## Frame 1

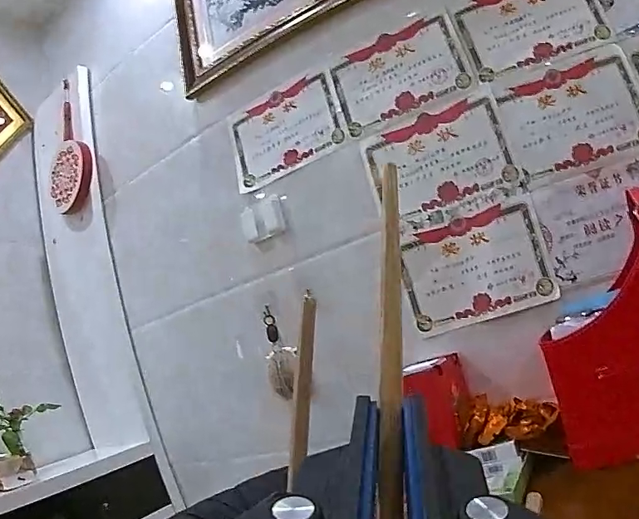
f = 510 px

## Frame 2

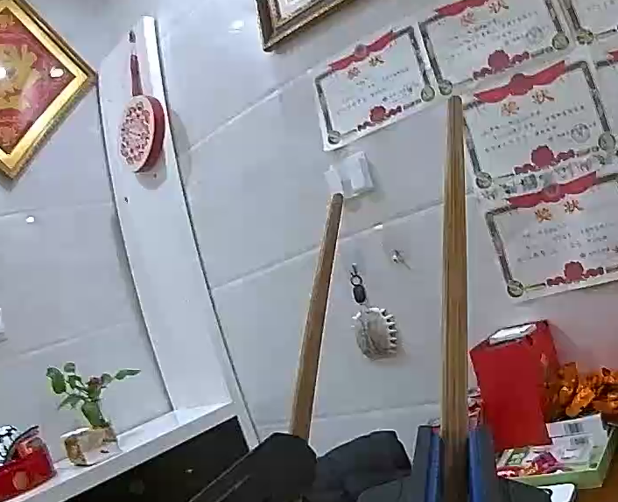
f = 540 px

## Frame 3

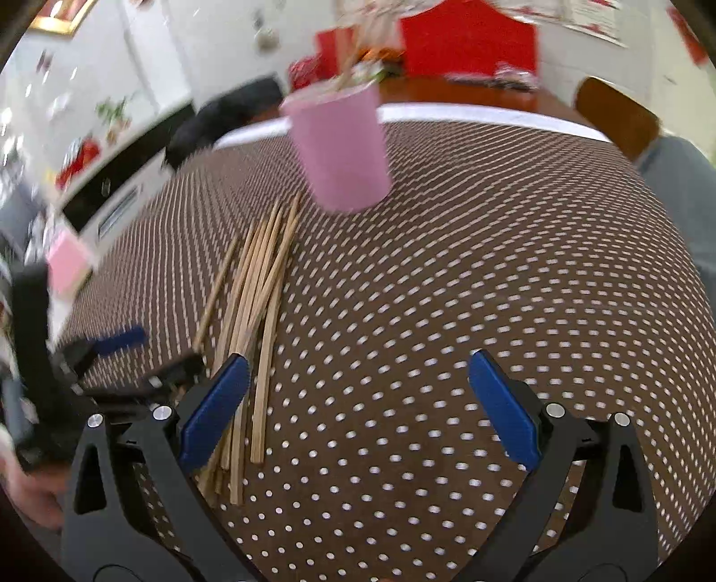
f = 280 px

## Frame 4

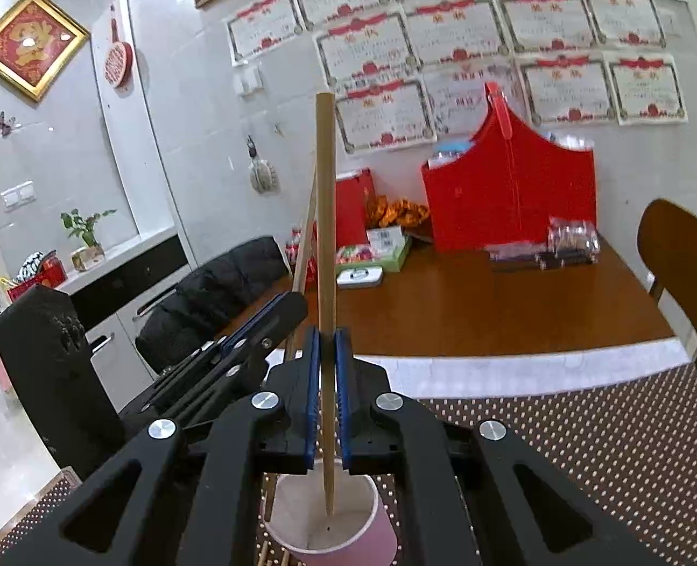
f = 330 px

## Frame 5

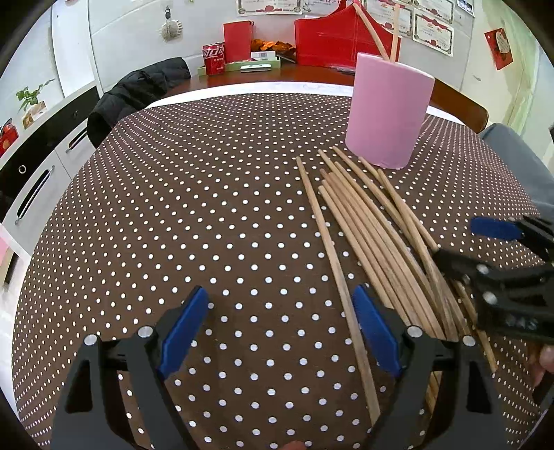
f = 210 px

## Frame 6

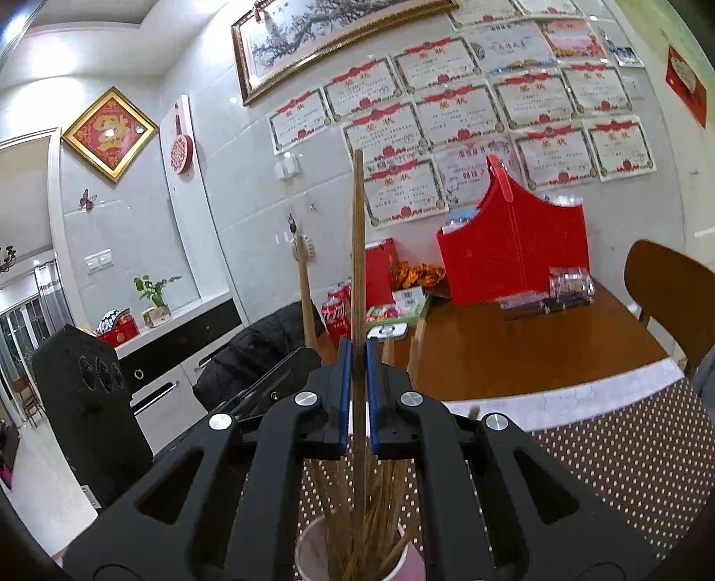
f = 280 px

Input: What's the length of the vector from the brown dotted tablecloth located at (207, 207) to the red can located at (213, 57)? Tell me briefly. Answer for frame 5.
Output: Estimated: 2.1 feet.
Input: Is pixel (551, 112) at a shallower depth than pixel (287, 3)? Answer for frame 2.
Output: yes
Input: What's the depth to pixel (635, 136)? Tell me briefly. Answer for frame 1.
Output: 2.4 feet from the camera.
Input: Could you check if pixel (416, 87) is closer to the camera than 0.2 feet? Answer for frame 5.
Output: no
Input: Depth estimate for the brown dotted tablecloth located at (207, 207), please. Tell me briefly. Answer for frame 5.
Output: Depth: 0.5 feet.
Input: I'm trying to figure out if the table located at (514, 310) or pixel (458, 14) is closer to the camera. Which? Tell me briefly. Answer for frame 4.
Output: It's the table located at (514, 310).
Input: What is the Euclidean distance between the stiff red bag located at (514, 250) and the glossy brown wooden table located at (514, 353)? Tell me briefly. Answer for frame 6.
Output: approx 0.9 feet
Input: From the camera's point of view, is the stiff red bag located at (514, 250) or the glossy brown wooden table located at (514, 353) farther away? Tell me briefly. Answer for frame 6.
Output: The stiff red bag, it's more distant.
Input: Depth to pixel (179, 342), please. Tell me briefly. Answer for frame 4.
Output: The camera is 2.1 feet from pixel (179, 342).
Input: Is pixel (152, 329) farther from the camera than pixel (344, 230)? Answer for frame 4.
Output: no
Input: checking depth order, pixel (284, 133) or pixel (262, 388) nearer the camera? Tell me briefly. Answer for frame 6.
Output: Pixel (262, 388).
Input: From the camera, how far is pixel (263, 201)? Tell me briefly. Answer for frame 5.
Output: Approximately 0.5 feet.
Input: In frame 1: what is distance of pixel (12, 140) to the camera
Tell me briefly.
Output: Close to 5.1 feet.
